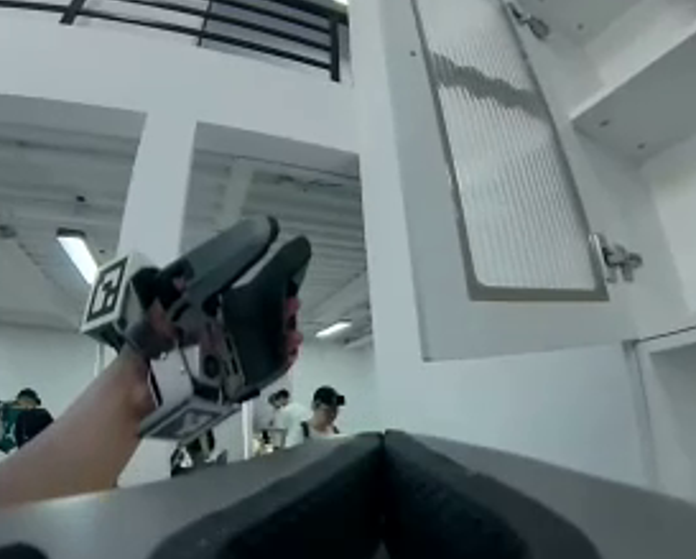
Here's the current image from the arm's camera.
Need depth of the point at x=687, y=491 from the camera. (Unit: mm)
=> 336
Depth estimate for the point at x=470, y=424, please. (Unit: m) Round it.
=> 0.96
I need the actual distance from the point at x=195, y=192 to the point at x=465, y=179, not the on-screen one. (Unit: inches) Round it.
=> 92
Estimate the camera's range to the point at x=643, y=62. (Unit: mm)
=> 352
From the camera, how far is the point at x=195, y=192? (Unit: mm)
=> 2357
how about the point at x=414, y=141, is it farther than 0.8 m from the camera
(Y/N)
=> N
